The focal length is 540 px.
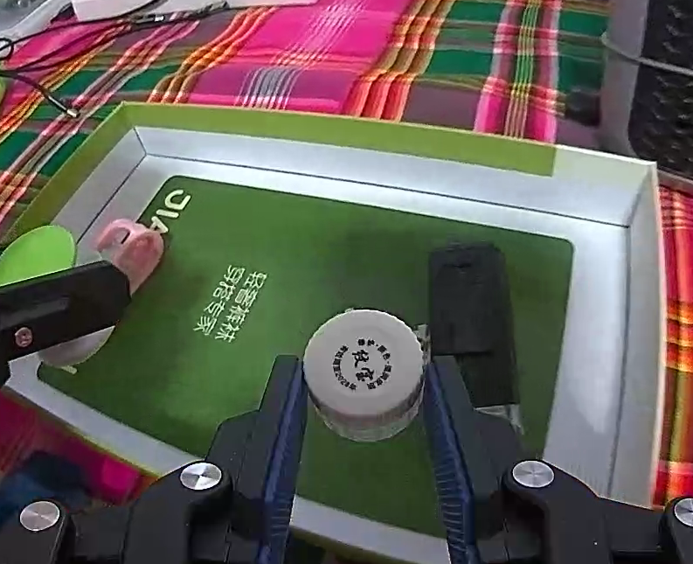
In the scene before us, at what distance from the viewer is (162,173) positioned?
251mm

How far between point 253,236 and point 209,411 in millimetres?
76

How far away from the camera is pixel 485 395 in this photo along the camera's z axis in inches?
5.57

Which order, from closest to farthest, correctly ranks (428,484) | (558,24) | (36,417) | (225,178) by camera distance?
(428,484) < (36,417) < (225,178) < (558,24)

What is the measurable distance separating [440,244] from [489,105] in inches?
3.44

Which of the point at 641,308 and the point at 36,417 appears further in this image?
the point at 36,417

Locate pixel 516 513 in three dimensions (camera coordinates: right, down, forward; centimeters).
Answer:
(2.6, 3.7, 7.6)

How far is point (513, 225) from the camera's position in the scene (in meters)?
0.200

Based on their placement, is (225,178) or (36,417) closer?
(36,417)

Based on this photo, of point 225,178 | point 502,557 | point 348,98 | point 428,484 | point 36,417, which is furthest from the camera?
point 348,98

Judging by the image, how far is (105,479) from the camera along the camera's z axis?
0.161 meters

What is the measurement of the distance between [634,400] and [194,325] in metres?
0.152

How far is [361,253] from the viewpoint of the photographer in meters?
0.204

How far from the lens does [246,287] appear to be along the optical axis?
0.662 ft

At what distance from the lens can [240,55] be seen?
0.320m

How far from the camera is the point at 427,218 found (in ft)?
0.685

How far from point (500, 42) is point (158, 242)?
0.748 ft

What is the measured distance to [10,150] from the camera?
0.983 ft

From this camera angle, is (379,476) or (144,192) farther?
(144,192)

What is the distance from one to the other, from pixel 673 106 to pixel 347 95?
15.8 centimetres

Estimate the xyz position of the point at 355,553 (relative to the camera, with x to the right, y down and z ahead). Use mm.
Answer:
(2, 67, 120)

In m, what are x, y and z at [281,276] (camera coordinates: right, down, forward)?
(-0.024, -0.002, 0.203)

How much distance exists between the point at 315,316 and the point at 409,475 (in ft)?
0.217
